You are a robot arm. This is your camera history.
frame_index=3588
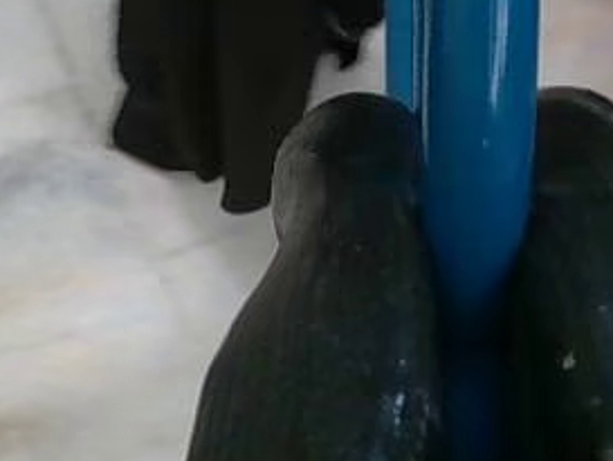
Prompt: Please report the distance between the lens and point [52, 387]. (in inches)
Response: 31.3

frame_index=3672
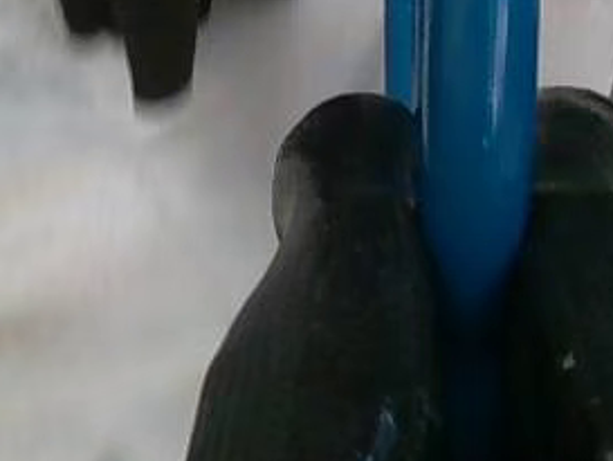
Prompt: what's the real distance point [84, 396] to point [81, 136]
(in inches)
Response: 8.6

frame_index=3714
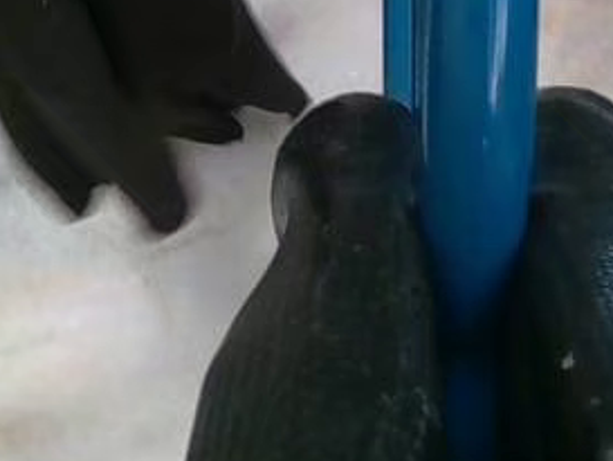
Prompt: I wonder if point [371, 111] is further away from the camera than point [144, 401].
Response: nope

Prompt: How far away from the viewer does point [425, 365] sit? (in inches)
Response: 2.5

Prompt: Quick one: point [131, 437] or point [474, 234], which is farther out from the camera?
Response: point [131, 437]

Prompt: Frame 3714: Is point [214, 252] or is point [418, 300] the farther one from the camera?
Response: point [214, 252]

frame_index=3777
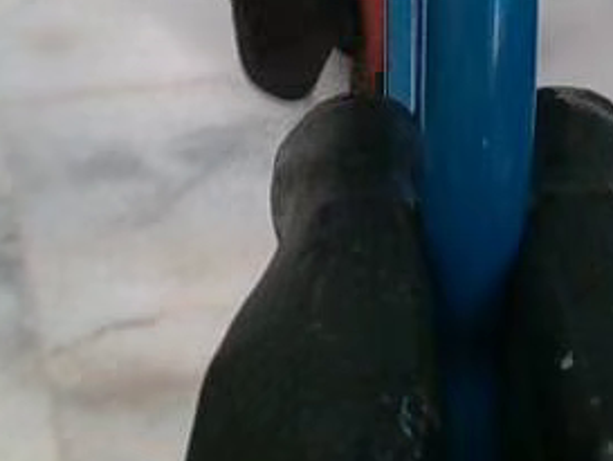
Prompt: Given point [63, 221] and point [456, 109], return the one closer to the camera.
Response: point [456, 109]

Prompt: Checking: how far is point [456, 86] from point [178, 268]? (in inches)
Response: 29.7

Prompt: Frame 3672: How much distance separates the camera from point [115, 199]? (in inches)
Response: 31.6

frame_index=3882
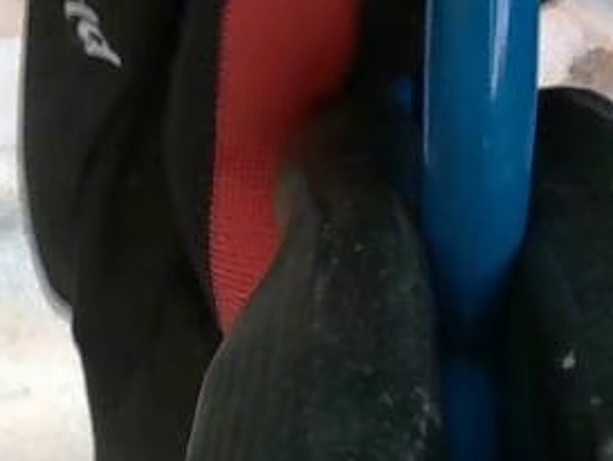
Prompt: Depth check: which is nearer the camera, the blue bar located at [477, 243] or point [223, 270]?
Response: blue bar located at [477, 243]

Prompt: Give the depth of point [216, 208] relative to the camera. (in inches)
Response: 4.5

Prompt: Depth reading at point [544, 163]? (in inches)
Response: 3.1

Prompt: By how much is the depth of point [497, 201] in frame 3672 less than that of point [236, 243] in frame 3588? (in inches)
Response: 29.8

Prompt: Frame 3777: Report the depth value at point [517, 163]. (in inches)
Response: 2.8

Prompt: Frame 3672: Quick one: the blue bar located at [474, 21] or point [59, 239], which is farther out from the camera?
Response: point [59, 239]

